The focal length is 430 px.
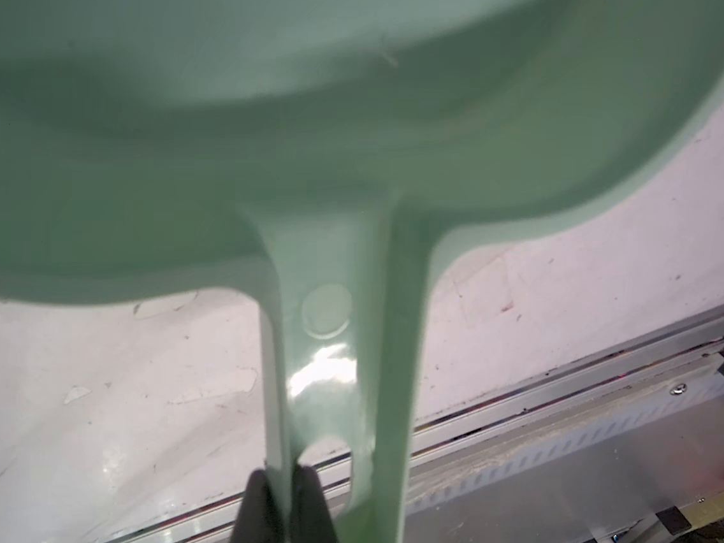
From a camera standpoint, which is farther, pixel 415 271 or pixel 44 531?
pixel 44 531

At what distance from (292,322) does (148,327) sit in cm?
6.4

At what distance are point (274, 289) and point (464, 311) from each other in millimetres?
118

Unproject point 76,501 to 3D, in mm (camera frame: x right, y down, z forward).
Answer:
(-115, 87, 159)

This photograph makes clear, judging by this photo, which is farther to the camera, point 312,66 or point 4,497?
point 4,497

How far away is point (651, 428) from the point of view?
37.2 centimetres

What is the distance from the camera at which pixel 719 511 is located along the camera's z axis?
0.821 meters

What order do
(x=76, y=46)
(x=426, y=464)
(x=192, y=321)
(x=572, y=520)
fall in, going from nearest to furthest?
(x=76, y=46) < (x=192, y=321) < (x=426, y=464) < (x=572, y=520)

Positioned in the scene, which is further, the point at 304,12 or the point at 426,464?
the point at 426,464

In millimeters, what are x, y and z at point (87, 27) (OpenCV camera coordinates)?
(-44, -37, 61)

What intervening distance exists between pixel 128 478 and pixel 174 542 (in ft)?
0.282

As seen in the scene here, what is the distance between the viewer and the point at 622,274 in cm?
19.5

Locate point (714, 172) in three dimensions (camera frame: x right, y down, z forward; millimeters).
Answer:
(117, -32, 170)

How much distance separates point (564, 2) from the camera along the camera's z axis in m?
0.085

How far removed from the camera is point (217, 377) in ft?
0.463

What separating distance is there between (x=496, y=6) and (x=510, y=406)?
21.7 centimetres

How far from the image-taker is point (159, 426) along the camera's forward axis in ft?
0.483

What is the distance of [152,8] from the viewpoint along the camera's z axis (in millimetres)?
63

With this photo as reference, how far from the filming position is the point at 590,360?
0.816 feet

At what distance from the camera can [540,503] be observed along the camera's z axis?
1.377ft

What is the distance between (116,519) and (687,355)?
32.4 centimetres

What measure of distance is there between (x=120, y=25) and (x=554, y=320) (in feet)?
0.623

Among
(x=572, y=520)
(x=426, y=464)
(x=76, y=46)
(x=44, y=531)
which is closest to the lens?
(x=76, y=46)
